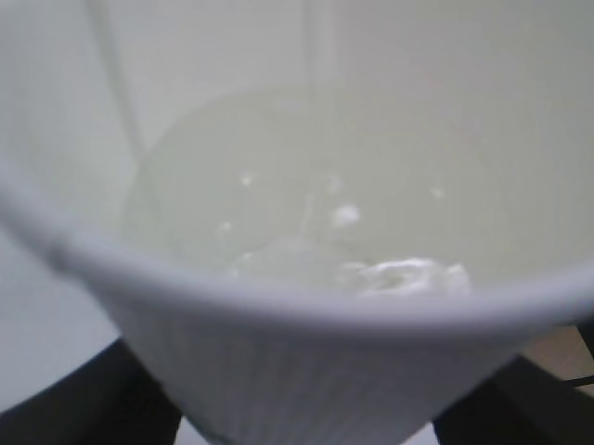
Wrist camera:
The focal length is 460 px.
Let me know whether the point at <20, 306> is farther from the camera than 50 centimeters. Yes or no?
No
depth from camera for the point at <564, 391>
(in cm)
7.3 centimeters
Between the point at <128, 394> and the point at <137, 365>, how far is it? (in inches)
0.3 inches
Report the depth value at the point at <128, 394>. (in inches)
3.0 inches
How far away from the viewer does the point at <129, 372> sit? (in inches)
3.2 inches
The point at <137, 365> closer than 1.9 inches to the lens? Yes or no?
No
